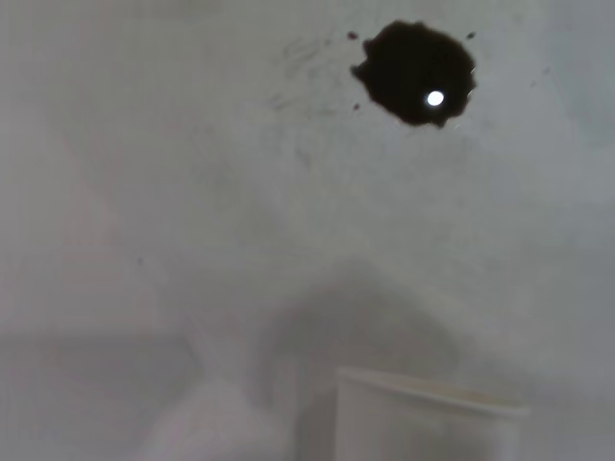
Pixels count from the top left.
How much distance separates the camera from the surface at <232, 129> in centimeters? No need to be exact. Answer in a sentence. Measured from the camera, the surface at <232, 129> is 29 centimetres away.
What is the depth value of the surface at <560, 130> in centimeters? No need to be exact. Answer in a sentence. Seen from the camera, the surface at <560, 130> lies at a depth of 31 centimetres.
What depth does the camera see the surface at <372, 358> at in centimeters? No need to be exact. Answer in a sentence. From the viewpoint of this photo, the surface at <372, 358> is 29 centimetres away.
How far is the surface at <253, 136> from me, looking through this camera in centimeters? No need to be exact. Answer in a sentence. The distance between the lens and the surface at <253, 136> is 29 centimetres.
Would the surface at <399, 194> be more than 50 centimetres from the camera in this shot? nope
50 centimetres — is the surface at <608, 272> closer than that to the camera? yep
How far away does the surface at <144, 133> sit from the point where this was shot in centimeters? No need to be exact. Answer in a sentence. Looking through the camera, the surface at <144, 133> is about 29 centimetres away.
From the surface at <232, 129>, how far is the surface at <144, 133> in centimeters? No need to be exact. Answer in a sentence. The surface at <232, 129> and the surface at <144, 133> sit about 4 centimetres from each other.
